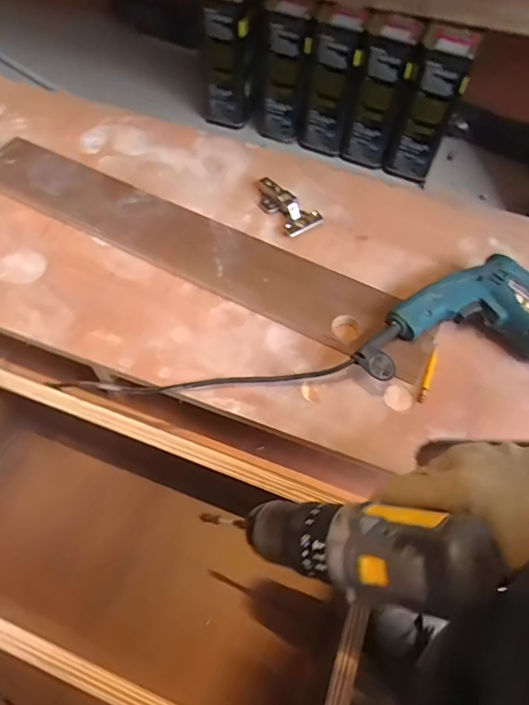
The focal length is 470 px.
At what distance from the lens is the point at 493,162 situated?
2.942ft

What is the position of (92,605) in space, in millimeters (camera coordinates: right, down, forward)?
(-186, 274, 506)

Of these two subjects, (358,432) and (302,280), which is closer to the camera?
(358,432)

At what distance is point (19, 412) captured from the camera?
1.898 ft

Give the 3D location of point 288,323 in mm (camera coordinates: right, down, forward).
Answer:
(31, -37, 602)

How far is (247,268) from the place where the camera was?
619mm

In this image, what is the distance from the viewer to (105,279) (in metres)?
0.632

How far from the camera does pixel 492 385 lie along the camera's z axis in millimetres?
564

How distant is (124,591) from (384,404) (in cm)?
35.9

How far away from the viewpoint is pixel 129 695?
39.1cm

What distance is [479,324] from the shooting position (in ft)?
1.876

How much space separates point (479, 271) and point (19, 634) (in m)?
0.610

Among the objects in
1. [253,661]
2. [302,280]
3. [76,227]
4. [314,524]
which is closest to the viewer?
[314,524]

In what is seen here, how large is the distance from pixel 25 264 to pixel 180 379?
294mm

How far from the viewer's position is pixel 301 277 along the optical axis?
61.1 cm

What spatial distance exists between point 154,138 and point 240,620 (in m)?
0.740

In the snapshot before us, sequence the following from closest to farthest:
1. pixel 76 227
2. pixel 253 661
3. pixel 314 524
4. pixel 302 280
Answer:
1. pixel 314 524
2. pixel 253 661
3. pixel 302 280
4. pixel 76 227

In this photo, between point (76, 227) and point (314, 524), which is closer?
point (314, 524)

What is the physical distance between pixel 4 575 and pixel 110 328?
0.308 metres

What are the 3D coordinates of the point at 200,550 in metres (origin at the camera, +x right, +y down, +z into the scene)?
(-0.076, 0.236, 0.556)

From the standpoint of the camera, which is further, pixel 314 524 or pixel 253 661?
pixel 253 661

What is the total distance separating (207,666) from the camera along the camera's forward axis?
0.486 metres

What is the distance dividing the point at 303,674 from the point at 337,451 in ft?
0.777
